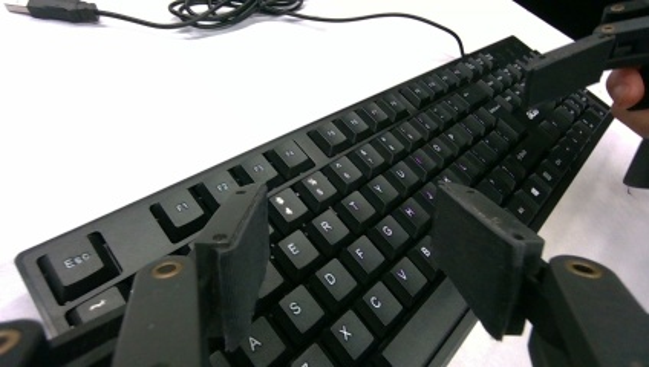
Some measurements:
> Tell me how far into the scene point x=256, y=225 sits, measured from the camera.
8.7cm
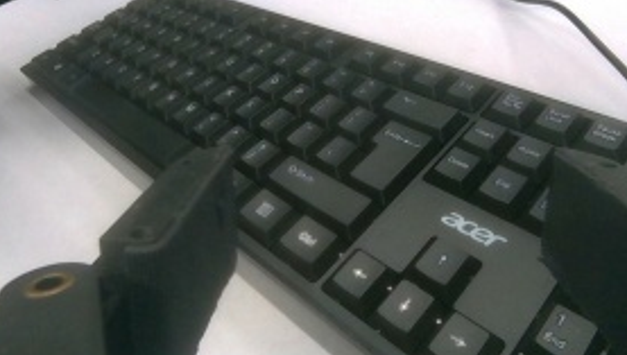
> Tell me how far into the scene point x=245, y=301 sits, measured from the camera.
18.9cm
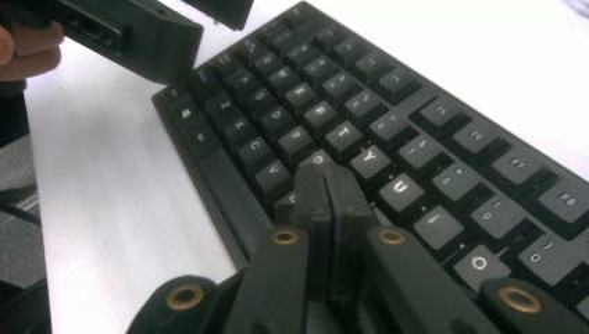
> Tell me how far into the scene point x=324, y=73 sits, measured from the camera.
16.7cm
